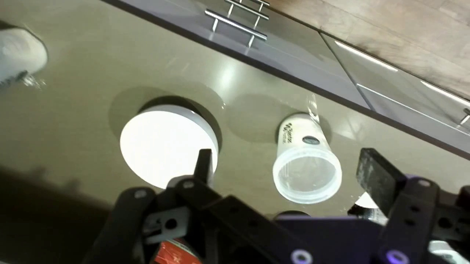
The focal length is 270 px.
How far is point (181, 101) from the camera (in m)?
0.473
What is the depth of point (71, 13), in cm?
41.4
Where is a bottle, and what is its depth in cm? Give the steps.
Position in the image: (304, 141)
Edges: (273, 176), (329, 146)
Span in pixels = sqrt((329 - 273)**2 + (176 - 146)**2) = 64 px
Real span ~ 8.6 cm
Depth = focal length * real span / span in pixels = 270 * 8.6 / 64 = 36.3 cm
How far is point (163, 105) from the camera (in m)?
0.478
